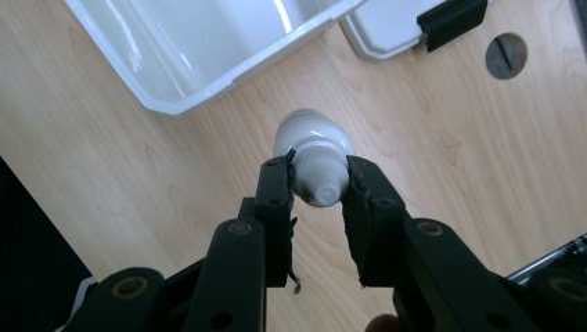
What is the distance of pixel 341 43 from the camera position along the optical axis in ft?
1.008

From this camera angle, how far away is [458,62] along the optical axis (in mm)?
323

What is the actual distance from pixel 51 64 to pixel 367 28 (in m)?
0.301

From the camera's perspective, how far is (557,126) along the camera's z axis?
348mm

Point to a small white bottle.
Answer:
(313, 141)

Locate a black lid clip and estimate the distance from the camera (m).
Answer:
[454, 17], 0.283 m

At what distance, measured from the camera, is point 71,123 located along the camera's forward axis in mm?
294

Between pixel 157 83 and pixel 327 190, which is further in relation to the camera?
pixel 157 83

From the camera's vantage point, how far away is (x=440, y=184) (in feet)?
1.131

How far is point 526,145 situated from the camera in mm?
348

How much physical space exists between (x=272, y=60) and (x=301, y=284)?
25.0cm

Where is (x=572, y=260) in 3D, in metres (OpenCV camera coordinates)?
(0.354, 0.121, 0.379)

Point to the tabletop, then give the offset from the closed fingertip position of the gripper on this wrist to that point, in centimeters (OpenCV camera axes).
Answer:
(506, 56), offset (22.5, -12.7, 21.5)

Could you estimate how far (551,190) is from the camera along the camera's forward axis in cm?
36.2

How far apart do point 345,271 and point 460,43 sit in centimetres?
28.3

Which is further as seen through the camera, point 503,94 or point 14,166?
point 503,94

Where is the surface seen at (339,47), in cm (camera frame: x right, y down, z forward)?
(4.8, -12.1, 30.8)

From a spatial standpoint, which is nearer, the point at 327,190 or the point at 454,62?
the point at 327,190

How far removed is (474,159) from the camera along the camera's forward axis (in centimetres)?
34.4

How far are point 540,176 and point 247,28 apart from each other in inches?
14.83
